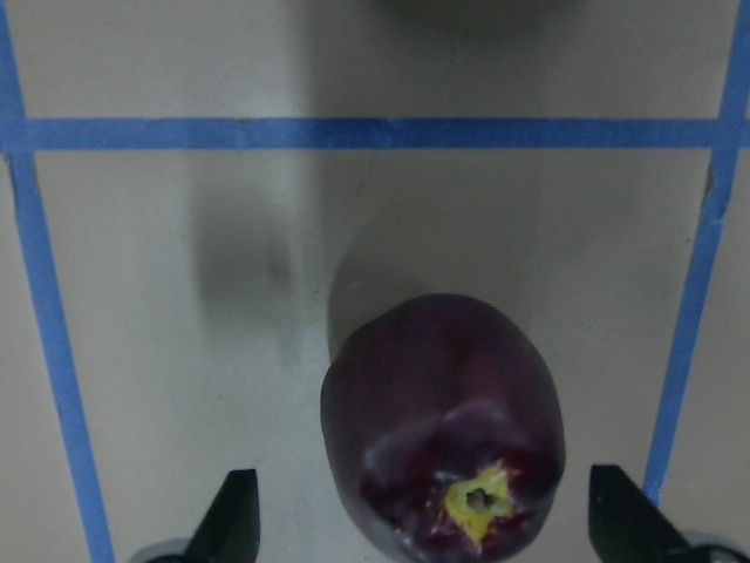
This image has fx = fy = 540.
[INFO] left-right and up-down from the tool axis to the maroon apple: Right: 0.2 inches, then up: 0.9 inches
